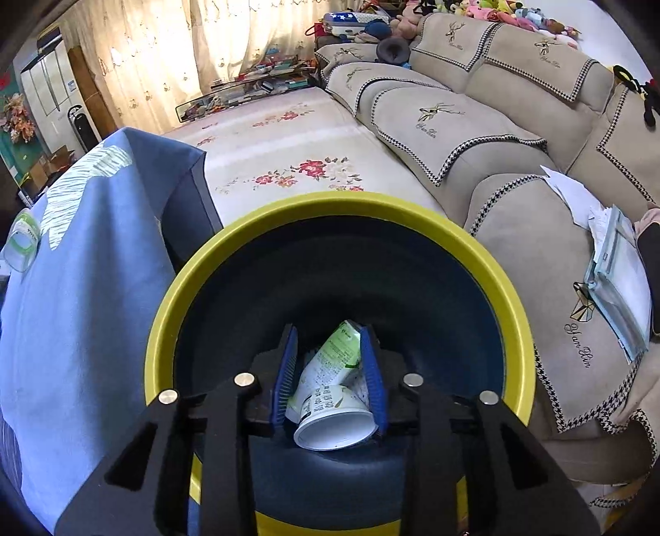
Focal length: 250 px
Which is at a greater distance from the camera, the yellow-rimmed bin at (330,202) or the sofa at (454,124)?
The farther one is the sofa.
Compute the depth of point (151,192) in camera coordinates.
Close to 27.0 centimeters.
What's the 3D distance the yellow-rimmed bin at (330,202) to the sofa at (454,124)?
About 75.1 centimeters.
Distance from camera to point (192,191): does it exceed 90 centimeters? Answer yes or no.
no
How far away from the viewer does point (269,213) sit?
17.8 centimeters or so.
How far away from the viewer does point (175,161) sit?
30.5 centimeters or so.
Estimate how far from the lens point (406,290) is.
It's 19.4 centimeters away.
